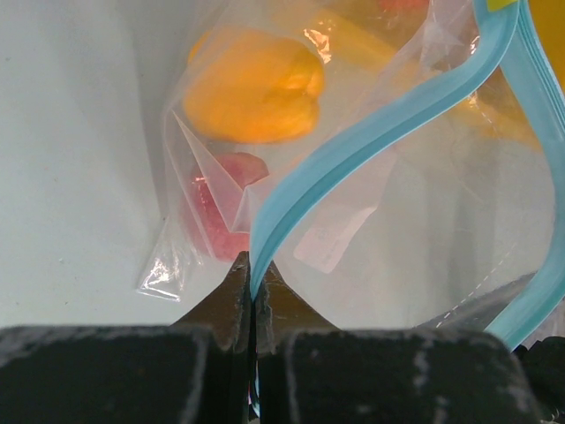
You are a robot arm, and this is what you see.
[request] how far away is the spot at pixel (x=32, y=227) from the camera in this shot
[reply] 228mm.
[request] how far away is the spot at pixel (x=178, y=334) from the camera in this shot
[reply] 34mm.
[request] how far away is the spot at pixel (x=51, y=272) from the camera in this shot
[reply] 238mm.
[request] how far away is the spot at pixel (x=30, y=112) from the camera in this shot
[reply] 218mm.
